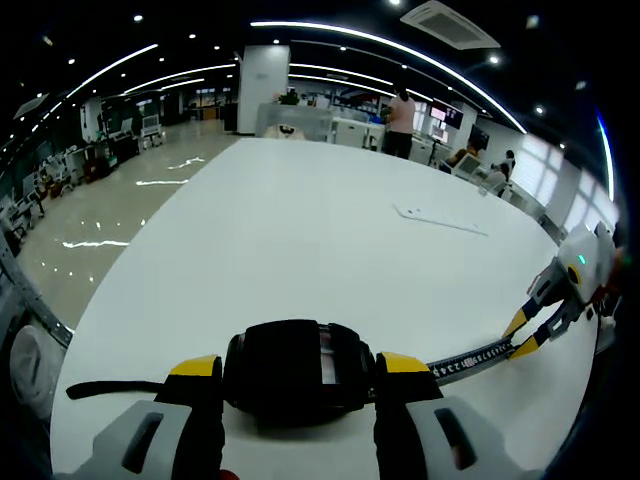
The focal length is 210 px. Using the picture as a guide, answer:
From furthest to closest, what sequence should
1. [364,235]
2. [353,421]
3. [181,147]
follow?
1. [181,147]
2. [364,235]
3. [353,421]

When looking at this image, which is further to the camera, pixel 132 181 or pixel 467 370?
pixel 132 181

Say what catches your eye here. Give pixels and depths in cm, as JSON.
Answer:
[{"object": "tape measure case", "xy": [298, 369], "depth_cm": 7.7}]

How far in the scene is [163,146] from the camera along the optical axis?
12.010 ft

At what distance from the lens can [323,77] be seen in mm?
4651

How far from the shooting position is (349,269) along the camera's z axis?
252mm

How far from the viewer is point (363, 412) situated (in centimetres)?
12.8

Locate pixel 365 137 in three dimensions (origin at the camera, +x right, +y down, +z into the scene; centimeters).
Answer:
(90.3, -172.9, 279.2)

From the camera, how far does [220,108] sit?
15.804 feet

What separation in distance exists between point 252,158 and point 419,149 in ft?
10.722

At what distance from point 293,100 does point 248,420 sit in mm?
3711

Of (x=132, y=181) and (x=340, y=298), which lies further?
(x=132, y=181)

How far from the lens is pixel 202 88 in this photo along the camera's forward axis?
4.343 metres

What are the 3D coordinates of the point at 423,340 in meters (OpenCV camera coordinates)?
(0.121, 0.091, 0.182)

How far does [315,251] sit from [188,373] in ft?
0.700

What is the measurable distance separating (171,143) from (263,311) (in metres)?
5.419

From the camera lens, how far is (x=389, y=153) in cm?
271.3

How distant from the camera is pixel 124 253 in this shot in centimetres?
22.2
